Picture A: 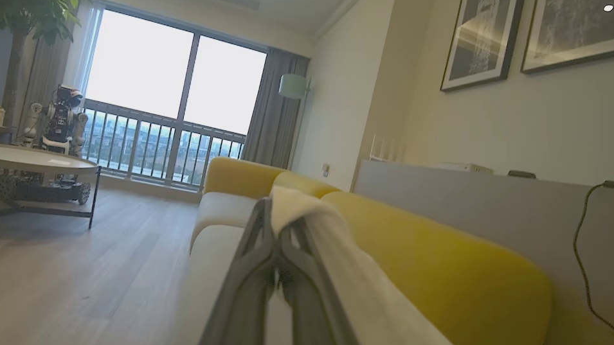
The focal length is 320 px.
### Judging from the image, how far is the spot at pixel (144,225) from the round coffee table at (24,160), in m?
about 0.96 m

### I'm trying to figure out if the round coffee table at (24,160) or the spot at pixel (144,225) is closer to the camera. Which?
the round coffee table at (24,160)

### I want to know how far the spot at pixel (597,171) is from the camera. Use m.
about 1.13 m

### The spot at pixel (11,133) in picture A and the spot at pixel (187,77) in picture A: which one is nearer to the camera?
the spot at pixel (11,133) in picture A

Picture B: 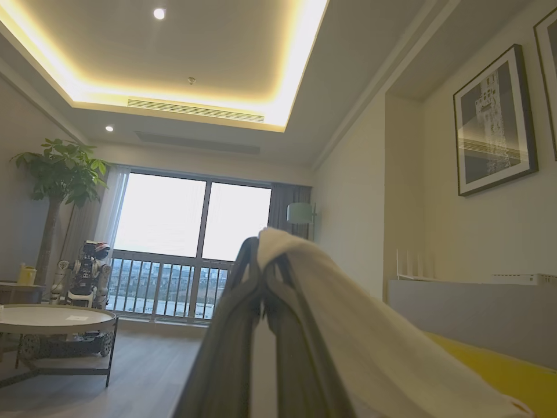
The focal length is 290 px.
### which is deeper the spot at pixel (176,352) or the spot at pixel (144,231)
the spot at pixel (144,231)

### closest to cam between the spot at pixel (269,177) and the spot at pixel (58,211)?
the spot at pixel (58,211)

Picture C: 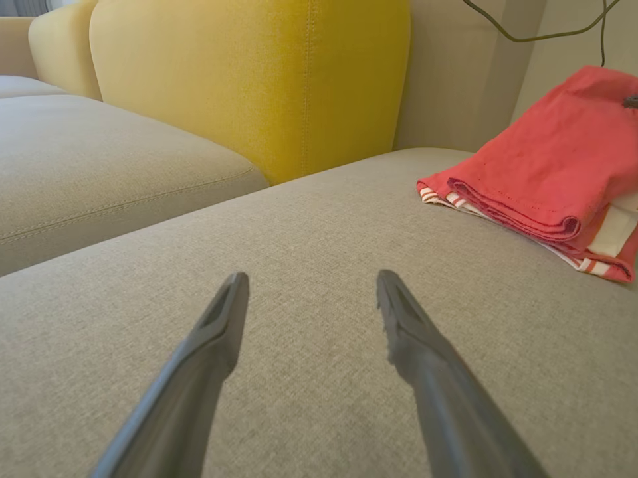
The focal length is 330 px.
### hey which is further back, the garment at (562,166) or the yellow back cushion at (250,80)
the yellow back cushion

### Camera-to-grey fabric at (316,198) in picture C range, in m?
about 0.33 m

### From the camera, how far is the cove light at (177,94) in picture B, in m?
about 2.73 m

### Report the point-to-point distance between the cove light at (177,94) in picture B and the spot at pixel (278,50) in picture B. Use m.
about 1.13 m

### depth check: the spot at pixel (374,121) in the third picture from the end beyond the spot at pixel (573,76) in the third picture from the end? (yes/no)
yes

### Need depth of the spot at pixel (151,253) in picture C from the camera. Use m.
about 0.23 m

